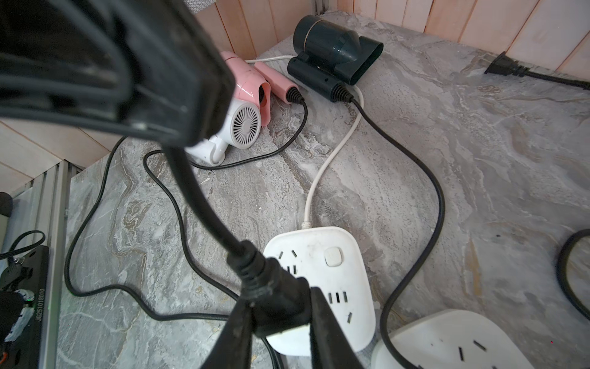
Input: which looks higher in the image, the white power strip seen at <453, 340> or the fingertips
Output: the fingertips
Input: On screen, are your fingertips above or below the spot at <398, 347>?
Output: above
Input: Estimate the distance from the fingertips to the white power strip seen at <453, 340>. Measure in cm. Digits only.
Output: 14.1
